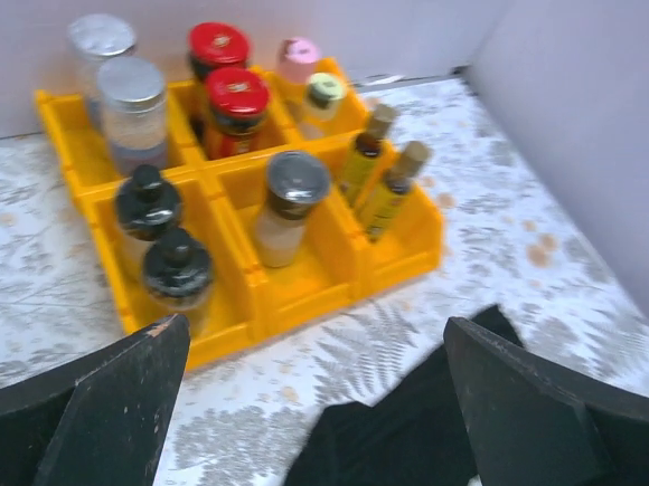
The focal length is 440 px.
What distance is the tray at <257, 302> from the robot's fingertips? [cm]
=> Estimated at 27 cm.
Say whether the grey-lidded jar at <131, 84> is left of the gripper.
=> yes
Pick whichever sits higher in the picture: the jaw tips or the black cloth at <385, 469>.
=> The jaw tips are higher in the picture.
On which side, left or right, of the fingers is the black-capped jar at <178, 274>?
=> Left for the black-capped jar at <178, 274>.
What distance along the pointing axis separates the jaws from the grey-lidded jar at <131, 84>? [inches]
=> Estimated 11 in.
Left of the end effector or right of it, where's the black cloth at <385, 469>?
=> Hmm, right.
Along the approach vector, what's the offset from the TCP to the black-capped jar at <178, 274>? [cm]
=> About 14 cm along the axis.
